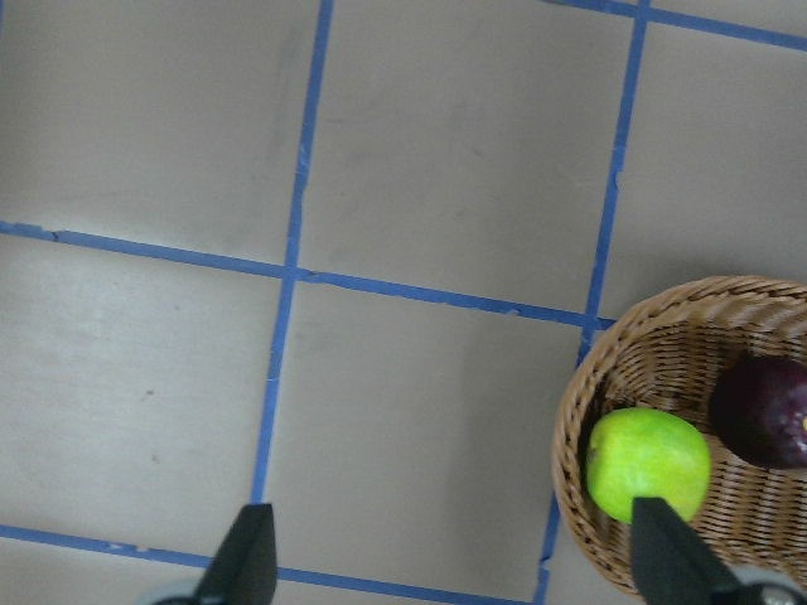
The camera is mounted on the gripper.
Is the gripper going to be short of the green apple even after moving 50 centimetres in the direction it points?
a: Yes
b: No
b

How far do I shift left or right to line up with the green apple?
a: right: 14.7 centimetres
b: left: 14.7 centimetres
a

